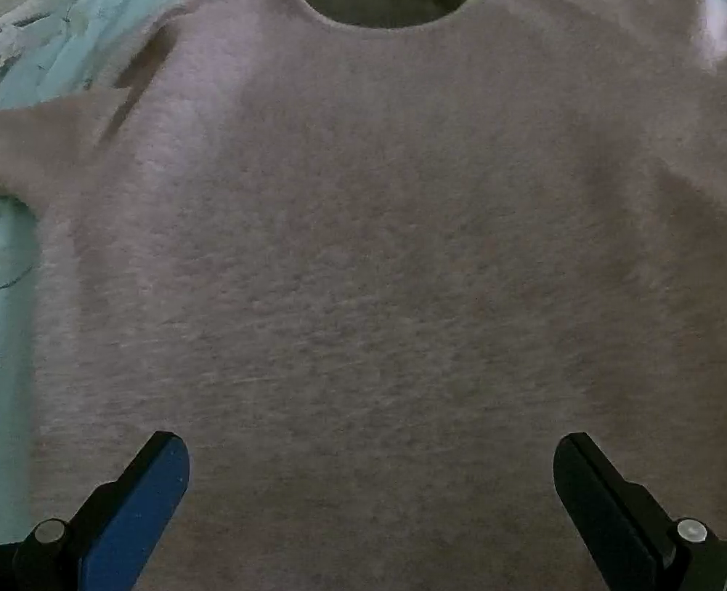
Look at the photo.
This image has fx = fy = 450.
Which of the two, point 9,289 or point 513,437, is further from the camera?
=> Point 9,289
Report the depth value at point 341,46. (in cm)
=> 26.4 centimeters
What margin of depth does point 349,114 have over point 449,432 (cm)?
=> 7.0 centimeters
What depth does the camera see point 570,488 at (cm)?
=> 9.6 centimeters
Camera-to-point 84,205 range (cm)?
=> 22.6 centimeters
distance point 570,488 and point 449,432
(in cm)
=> 5.5 centimeters
